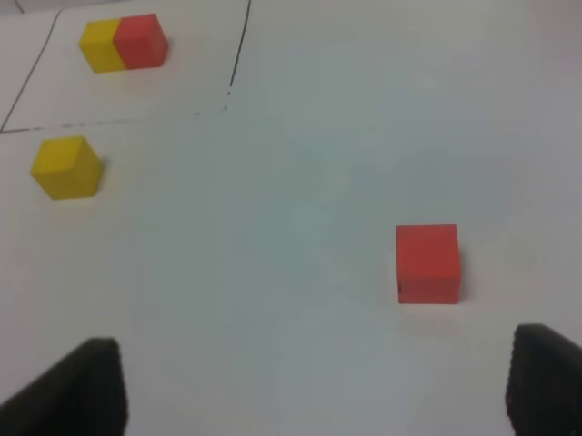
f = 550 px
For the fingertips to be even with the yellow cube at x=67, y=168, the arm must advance 345 millimeters.
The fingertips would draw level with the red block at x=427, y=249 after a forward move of 222 millimeters.
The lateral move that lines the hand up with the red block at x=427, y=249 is 92 millimeters to the right.
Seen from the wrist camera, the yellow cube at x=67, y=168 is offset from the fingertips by 177 millimeters to the left.
